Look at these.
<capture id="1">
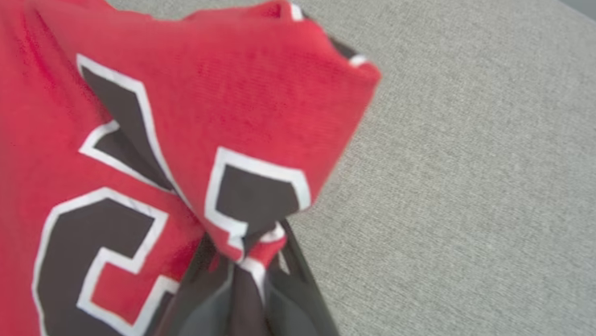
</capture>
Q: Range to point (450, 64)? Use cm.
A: 25.6 cm.
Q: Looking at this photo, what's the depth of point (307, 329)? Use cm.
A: 6.8 cm.
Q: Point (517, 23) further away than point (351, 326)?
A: Yes.
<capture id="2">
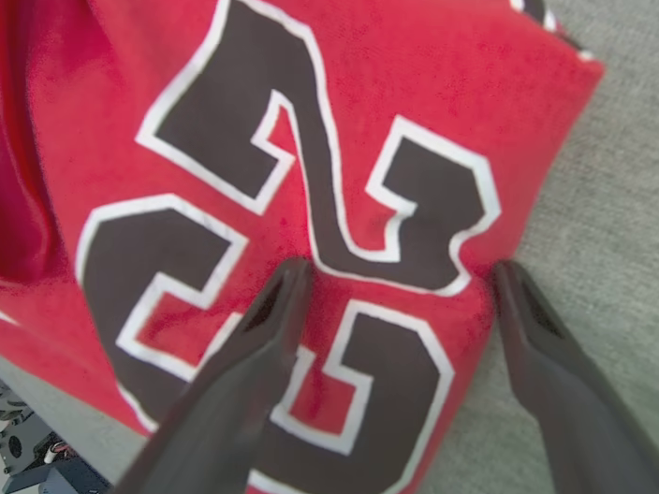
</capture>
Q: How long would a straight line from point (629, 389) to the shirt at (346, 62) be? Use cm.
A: 8.6 cm.
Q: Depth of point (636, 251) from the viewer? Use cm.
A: 8.3 cm.
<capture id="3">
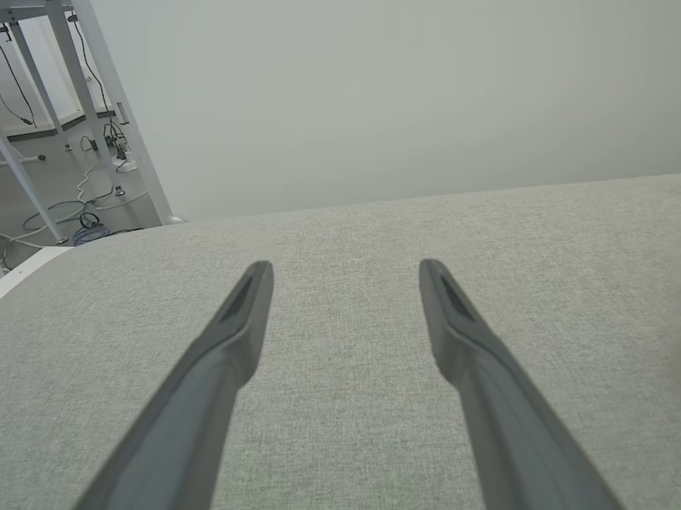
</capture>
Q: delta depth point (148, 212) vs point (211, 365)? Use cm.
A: 125.7 cm.
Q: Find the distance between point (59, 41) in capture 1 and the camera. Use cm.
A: 10.0 cm.
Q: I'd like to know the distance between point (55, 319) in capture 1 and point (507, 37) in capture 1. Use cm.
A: 30.1 cm.
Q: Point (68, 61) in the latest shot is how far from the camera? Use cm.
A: 116.5 cm.
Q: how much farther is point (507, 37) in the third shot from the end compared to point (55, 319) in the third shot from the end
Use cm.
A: 19.8 cm.
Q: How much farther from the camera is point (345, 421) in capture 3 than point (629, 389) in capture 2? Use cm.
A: 10.7 cm.
